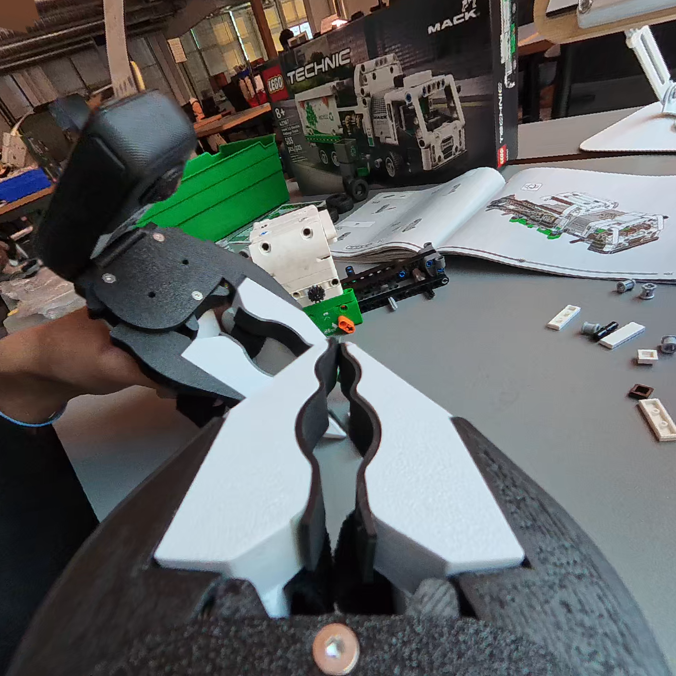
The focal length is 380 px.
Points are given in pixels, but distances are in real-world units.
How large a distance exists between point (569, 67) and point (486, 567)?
1.575 meters

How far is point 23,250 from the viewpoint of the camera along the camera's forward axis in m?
0.950

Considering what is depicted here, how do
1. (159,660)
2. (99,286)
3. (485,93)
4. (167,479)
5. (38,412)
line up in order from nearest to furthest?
(159,660) → (167,479) → (99,286) → (38,412) → (485,93)

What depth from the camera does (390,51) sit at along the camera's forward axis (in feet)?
1.639

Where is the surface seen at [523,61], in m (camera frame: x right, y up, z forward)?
(0.799, 1.150, 1.791)

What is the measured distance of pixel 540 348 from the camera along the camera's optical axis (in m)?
0.239

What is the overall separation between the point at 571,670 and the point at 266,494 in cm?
5.3

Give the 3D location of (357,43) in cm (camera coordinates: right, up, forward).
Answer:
(2.6, 35.1, 51.9)

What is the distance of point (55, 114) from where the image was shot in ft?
4.566

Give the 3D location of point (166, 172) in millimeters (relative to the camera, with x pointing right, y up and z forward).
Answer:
(-67, 63, 162)

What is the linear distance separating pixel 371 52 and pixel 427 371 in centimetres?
44.8

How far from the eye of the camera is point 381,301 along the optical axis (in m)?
0.338

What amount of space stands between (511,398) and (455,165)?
15.94 inches

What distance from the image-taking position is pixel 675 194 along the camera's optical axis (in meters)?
0.334

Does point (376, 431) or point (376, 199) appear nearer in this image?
point (376, 431)

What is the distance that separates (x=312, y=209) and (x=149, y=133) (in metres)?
0.176

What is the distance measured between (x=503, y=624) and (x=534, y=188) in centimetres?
42.7

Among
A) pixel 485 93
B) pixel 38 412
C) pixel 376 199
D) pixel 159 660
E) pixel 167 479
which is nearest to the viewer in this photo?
pixel 159 660

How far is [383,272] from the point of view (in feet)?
1.115

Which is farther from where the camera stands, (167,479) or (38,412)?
(38,412)

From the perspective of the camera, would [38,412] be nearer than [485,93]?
Yes

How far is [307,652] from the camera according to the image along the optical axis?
0.146 ft

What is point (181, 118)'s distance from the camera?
0.540 feet
